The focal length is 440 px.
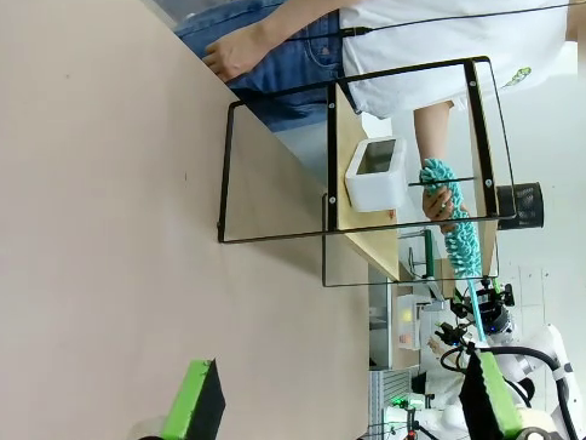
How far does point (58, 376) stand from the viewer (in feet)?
0.991

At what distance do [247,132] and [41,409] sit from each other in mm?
489

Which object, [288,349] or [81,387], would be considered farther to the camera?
[288,349]

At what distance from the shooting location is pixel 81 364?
32.7 centimetres

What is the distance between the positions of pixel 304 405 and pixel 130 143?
561 millimetres

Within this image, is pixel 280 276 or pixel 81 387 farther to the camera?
pixel 280 276

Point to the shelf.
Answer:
[361,236]

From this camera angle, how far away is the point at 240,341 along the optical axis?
1.890 feet

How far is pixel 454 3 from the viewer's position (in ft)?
2.118

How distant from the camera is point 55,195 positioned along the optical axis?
32.6cm

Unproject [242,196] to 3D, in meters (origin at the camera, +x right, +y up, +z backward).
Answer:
(-0.072, 0.033, -0.628)

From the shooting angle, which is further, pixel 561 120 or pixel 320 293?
pixel 561 120

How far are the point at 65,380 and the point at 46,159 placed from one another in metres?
0.181

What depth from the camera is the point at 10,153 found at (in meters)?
0.286

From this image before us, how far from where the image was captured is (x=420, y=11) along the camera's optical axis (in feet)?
2.192

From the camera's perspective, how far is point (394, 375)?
7.582 ft

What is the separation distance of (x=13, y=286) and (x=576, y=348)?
3.722 metres

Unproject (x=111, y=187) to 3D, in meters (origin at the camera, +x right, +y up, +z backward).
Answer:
(-0.171, 0.032, -0.391)
